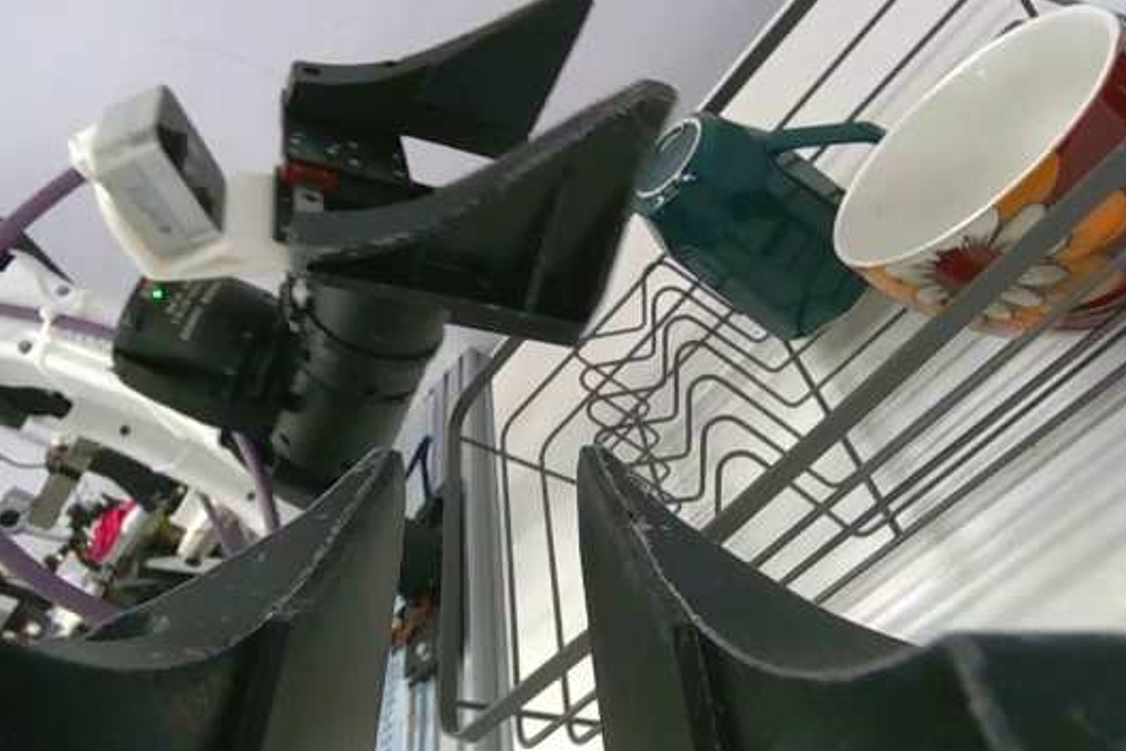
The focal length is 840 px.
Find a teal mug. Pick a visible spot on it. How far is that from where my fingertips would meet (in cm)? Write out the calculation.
Where the fingertips would meet: at (489, 460), depth ≈ 14.9 cm
Teal mug: at (735, 207), depth ≈ 38.9 cm
Forward = object depth - fingertip depth = 38.9 - 14.9 = 24.0 cm
Right of the fingertips ≈ 10.9 cm
Down from the fingertips ≈ -8.5 cm
Straight-line distance = sqrt(forward^2 + right^2 + down^2) = sqrt(24.0^2 + 10.9^2 + (-8.5)^2) = 27.7 cm
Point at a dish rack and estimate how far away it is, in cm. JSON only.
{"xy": [816, 452], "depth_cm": 26.7}
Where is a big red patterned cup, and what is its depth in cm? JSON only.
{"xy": [1037, 107], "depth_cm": 31.3}
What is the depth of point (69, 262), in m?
0.866
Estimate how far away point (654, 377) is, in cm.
57.8
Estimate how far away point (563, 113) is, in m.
0.823
